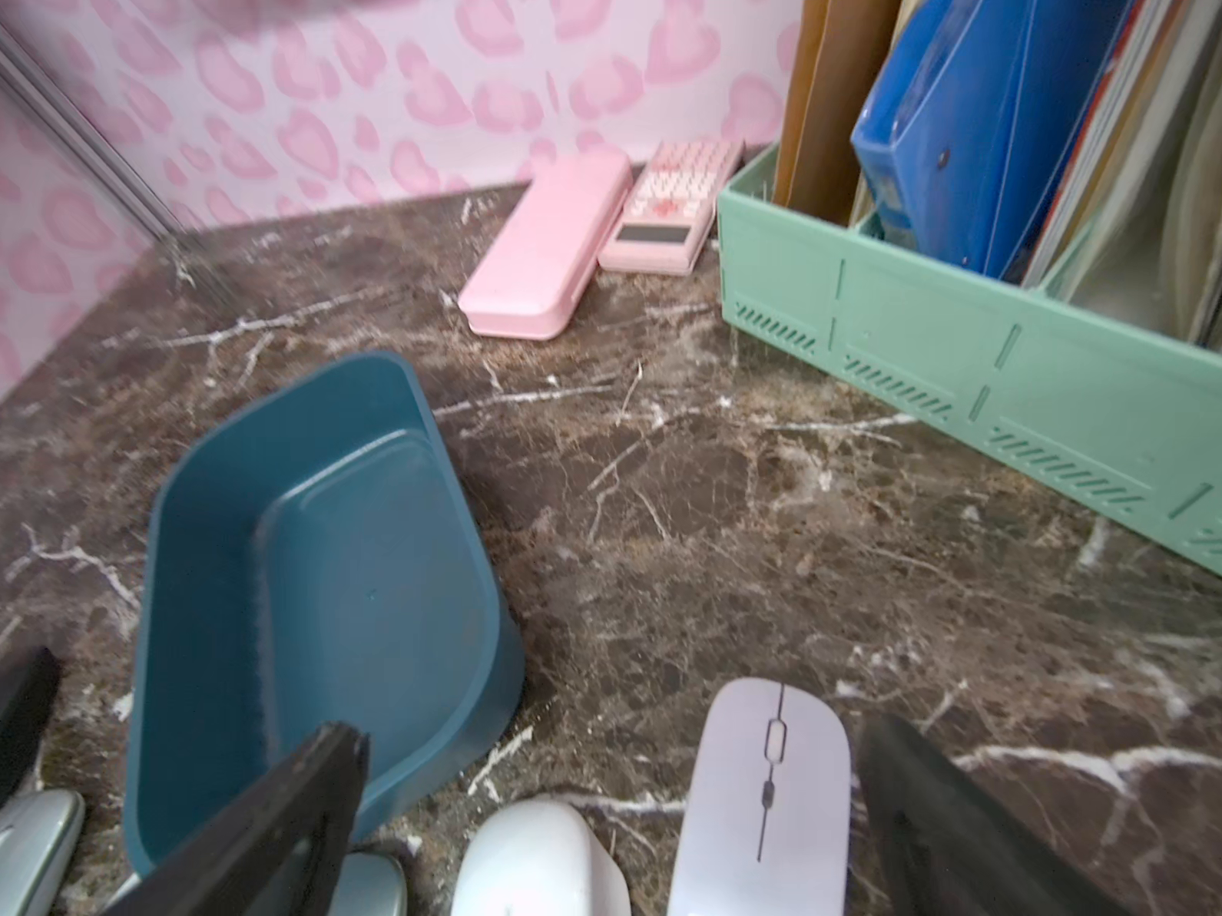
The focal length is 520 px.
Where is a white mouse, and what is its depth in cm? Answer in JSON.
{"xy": [766, 825], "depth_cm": 19.4}
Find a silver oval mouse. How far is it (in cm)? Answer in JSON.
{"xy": [8, 872], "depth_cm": 24.7}
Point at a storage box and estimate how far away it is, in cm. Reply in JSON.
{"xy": [1201, 447], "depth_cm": 19.3}
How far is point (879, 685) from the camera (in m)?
0.23
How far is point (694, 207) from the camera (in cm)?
42.2
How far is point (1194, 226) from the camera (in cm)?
19.3
